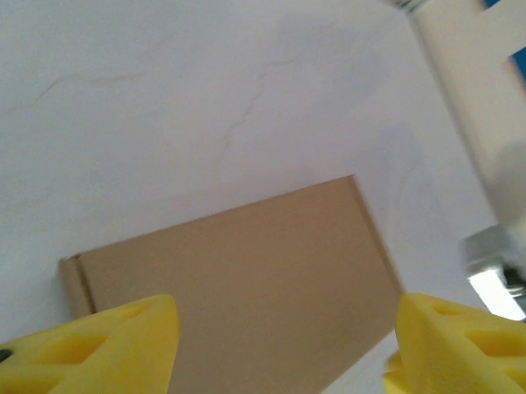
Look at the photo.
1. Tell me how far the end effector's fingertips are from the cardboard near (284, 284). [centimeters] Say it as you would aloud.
twenty-one centimetres
